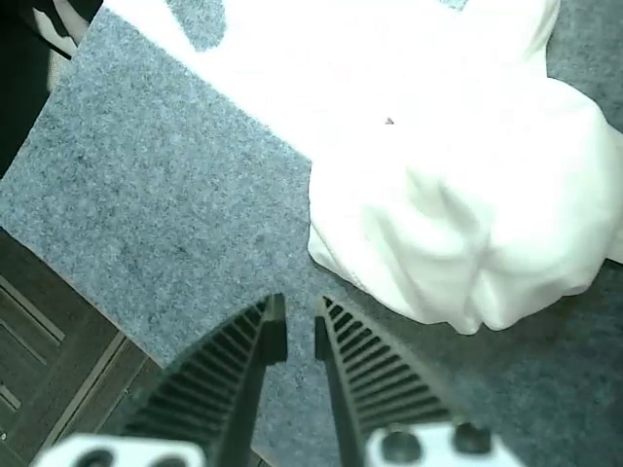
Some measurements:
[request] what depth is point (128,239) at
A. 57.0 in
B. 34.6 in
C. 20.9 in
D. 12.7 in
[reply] D
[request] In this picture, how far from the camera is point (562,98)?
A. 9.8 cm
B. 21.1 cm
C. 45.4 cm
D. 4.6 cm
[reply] B
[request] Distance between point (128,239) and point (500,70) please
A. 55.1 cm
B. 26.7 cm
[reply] B
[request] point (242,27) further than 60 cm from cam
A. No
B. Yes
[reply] A
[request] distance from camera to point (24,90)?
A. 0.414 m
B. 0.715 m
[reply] B
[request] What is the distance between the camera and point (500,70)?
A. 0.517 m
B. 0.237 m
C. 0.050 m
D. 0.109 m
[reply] B
